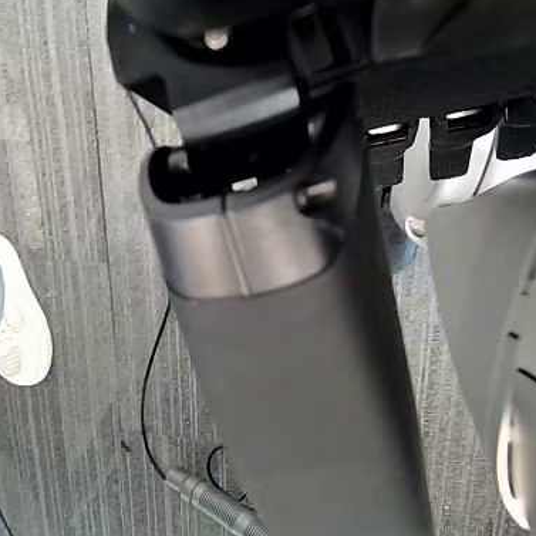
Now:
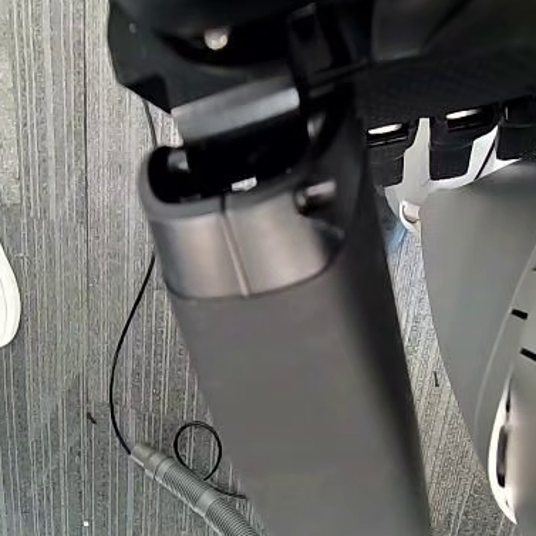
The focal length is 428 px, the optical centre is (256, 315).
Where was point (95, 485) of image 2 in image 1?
[134, 511]
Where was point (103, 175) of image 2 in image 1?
[119, 215]
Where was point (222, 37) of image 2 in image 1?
on the gripper
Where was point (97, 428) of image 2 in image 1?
[132, 456]
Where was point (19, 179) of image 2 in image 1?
[42, 225]
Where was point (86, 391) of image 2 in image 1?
[118, 421]
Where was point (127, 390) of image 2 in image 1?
[157, 417]
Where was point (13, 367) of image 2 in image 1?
[48, 402]
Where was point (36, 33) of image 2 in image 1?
[47, 88]
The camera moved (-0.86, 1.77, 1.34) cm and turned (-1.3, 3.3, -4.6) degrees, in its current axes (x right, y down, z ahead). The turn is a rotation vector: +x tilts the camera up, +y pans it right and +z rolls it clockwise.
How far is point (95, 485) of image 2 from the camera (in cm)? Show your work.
In image 1: (134, 511)
Lens distortion: small
Corrected for the turn = (134, 511) rotated by (1.3, -3.3, 4.6) degrees = (93, 492)
Disparity in y = 492 − 485 = 7 px, too small to triangulate
Depth ≈ 76.3 cm
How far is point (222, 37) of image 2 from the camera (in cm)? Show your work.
In image 1: it moves with the camera, so can't triangulate
Depth ≈ 4.4 cm
